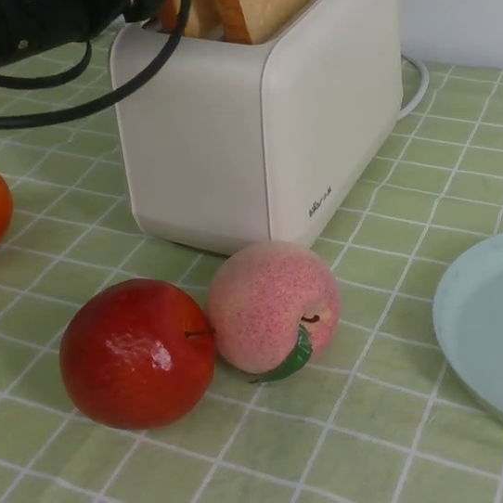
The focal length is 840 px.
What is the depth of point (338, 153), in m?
0.58
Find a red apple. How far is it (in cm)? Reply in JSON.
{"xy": [136, 343], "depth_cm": 43.7}
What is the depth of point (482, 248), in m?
0.56
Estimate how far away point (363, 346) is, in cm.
51.9
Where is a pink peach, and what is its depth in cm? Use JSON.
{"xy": [272, 292], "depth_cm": 46.2}
